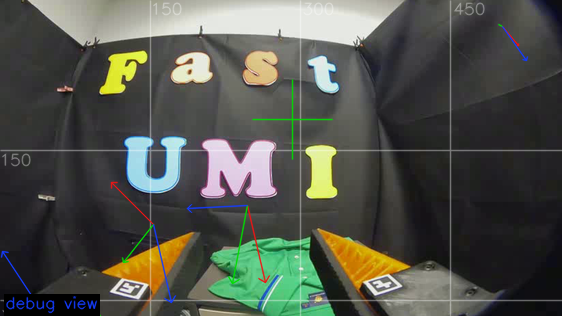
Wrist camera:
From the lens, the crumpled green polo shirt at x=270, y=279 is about 0.33 m away.
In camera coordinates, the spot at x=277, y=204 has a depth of 1.01 m.
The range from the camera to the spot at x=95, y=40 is 0.91 m.
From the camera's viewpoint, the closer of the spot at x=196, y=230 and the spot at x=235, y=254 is the spot at x=235, y=254.
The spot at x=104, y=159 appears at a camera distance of 0.84 m.
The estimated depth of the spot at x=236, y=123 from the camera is 1.05 m.
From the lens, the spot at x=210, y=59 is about 1.08 m away.
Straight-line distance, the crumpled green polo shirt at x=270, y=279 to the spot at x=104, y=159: 1.00 m.
